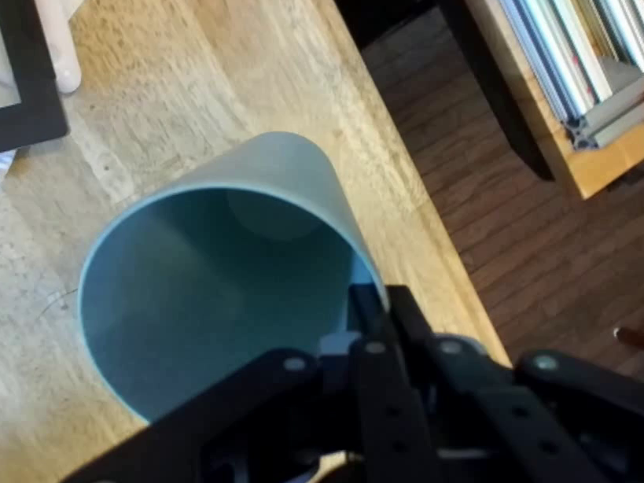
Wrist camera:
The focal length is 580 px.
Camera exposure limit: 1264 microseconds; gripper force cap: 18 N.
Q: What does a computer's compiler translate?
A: Source code into machine code
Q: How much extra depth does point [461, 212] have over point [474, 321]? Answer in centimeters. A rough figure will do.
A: 103 centimeters
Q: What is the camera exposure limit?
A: 1264 microseconds
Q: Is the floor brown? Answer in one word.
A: Yes
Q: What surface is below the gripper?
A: It is a light wooden tabletop.
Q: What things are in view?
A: A blue-green cup, a black gripper, a dark-framed object, a pale rounded object and some metallic strips are in view.
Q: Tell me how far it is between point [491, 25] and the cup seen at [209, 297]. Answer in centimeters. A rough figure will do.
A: 46 centimeters
